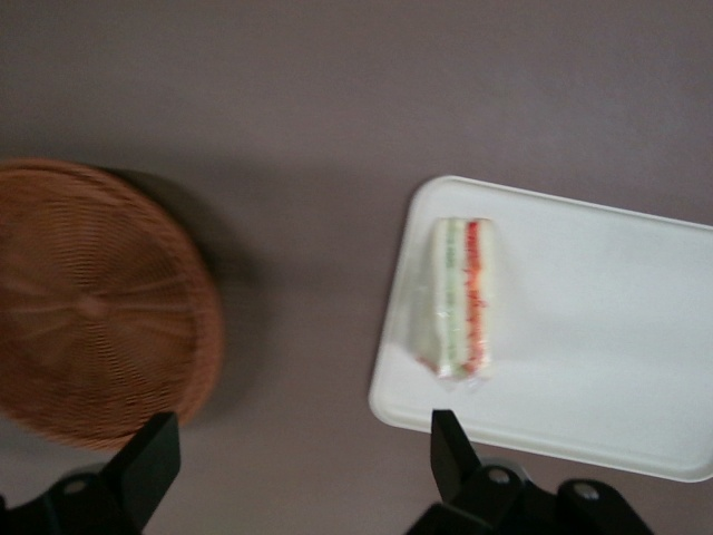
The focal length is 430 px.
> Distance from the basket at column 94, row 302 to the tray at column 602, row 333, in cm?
roughly 50.9 cm
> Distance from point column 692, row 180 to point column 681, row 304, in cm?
roughly 11.7 cm
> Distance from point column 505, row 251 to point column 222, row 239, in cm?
roughly 27.3 cm
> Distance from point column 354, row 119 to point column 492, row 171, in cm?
roughly 13.1 cm
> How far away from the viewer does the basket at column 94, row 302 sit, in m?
roughly 0.438 m
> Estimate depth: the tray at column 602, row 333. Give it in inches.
roughly 16.6 in
